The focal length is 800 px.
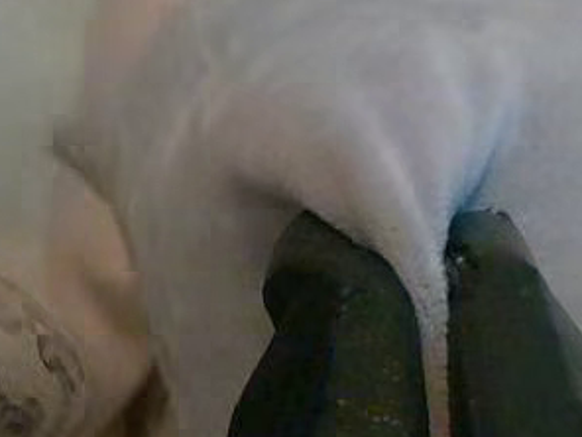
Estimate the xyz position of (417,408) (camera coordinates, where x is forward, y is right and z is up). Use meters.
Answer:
(0.066, 0.010, -0.015)

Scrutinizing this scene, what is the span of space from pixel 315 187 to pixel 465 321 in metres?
0.023

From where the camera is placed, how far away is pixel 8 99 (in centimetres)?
32.8

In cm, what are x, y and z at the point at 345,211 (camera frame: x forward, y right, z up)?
(8.0, 0.5, 0.1)

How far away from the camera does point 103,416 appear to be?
0.295m

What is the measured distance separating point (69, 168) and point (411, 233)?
1.017 feet

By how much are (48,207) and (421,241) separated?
0.894 ft

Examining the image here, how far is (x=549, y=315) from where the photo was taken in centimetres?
6.9

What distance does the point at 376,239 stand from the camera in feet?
0.251

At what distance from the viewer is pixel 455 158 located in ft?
0.280

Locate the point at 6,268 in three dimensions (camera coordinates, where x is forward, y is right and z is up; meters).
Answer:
(0.273, -0.094, -0.017)

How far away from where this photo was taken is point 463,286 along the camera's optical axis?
7.4 centimetres

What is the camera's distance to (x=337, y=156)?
0.273 ft

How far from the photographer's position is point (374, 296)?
0.236 feet

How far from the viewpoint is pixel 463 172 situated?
0.278ft

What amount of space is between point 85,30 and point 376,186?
1.372 feet
